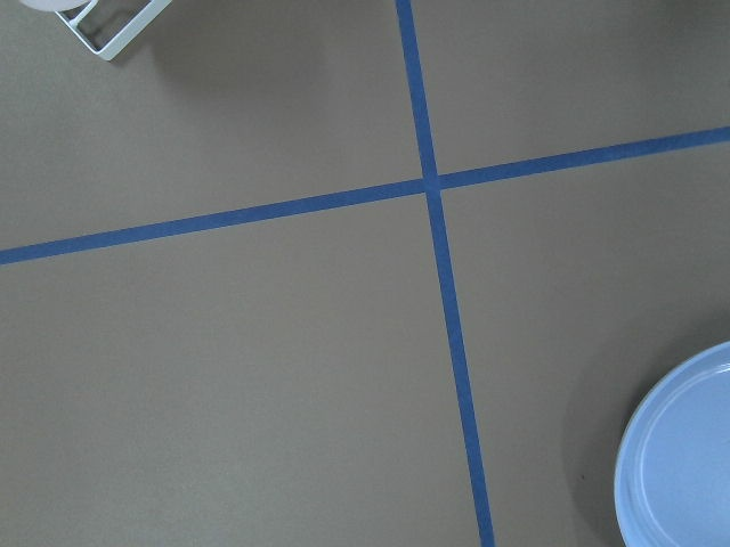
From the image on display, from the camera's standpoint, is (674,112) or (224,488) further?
(224,488)

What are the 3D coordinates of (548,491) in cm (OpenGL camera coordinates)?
(12.9, -15.2, -37.4)

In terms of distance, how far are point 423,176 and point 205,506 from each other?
0.924 feet

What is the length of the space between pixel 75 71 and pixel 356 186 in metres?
0.21

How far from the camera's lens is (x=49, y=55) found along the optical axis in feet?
1.19

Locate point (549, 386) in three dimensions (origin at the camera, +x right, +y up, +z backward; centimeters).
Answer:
(12.7, -7.6, -36.8)

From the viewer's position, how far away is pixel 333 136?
1.179 ft

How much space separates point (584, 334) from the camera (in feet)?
1.20

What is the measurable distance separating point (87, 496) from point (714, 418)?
447mm

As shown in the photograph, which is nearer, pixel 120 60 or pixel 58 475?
pixel 120 60

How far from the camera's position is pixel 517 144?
1.166 feet

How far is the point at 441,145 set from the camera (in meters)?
0.36

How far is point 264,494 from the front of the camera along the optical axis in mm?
380

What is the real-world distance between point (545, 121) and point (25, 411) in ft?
1.37

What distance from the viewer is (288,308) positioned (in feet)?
1.21

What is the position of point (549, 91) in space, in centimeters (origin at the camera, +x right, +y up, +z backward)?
(12.2, 12.3, -35.2)

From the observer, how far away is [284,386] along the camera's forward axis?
14.72 inches

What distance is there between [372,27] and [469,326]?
0.694ft

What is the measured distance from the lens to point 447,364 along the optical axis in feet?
1.21

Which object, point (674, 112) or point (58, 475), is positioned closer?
point (674, 112)

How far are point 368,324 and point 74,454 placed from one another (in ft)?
0.77
